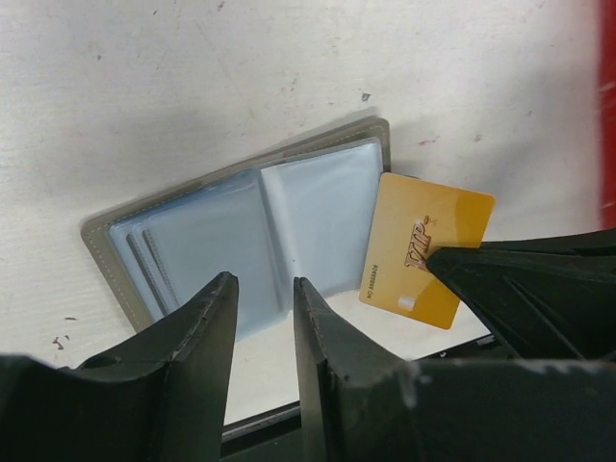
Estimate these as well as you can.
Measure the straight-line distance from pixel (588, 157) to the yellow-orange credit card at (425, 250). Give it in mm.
205 millimetres
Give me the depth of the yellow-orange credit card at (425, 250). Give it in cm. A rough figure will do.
22 centimetres
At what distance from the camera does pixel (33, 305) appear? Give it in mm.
186 millimetres
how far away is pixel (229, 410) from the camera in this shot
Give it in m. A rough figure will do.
0.29 metres
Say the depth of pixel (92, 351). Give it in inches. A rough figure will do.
8 inches
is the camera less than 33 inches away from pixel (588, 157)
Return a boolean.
true
